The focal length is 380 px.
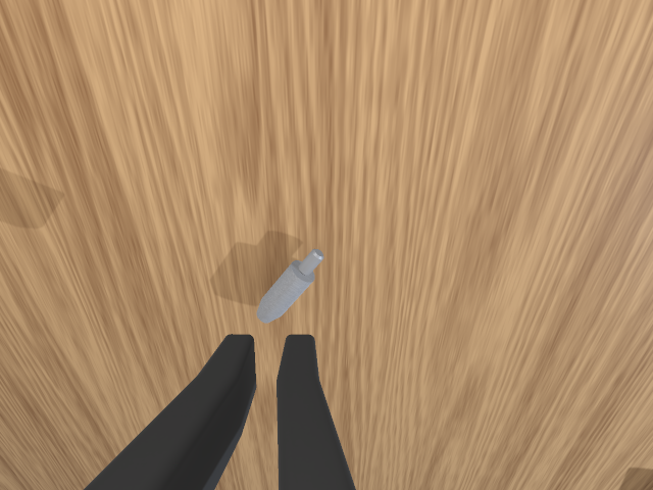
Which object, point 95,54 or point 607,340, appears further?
point 607,340

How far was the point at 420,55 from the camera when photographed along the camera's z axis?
11.1 centimetres

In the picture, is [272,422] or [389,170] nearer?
[389,170]

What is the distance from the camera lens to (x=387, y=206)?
137 mm

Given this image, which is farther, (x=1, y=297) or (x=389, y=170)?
(x=1, y=297)

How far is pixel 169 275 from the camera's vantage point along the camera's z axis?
162 millimetres

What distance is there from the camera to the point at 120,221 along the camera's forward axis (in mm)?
149

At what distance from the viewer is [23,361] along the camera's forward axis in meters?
0.201

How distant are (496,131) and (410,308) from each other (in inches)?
3.06

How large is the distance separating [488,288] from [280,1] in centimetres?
12.5

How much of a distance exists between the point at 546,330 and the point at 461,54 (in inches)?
4.68

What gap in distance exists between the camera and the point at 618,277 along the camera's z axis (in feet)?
0.475

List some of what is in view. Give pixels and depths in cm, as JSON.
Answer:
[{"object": "plug", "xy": [289, 287], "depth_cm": 14.6}]

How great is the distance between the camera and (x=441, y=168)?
5.04 inches

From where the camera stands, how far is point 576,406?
185 millimetres

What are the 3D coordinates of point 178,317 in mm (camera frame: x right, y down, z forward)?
(-69, 34, 175)

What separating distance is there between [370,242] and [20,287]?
160 mm

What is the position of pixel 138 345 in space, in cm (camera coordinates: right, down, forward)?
(-9.3, 5.0, 18.7)
